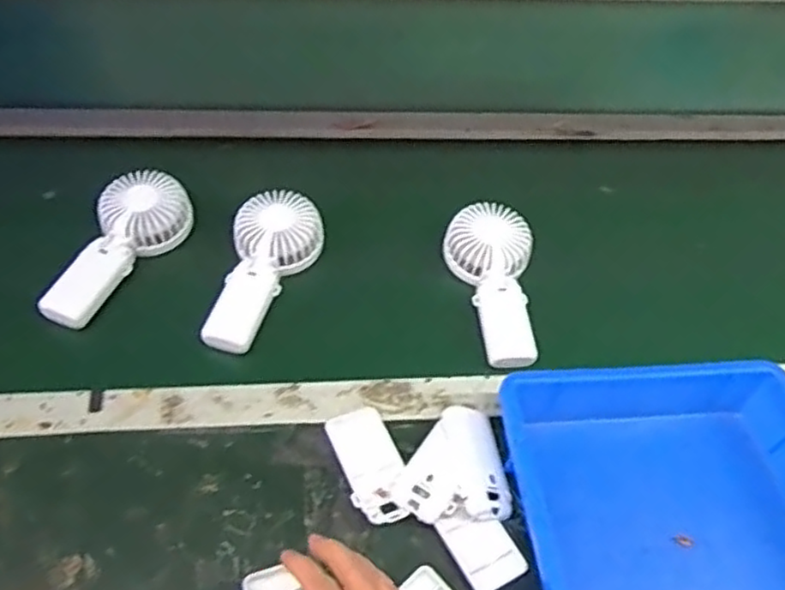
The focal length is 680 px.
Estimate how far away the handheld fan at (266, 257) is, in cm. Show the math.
Edge pixels: (291, 190), (243, 354)
Physical size ≈ 16.5 cm
Size in the image = √((291 − 243)² + (354 − 190)²) = 171 px
Distance = focal length × physical size ÷ size in the image = 680 × 16.5 ÷ 171 = 65.6 cm
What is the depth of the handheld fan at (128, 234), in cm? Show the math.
Edge pixels: (37, 309), (182, 184)
Physical size ≈ 18.7 cm
Size in the image = √((182 − 37)² + (309 − 184)²) = 191 px
Distance = focal length × physical size ÷ size in the image = 680 × 18.7 ÷ 191 = 66.6 cm
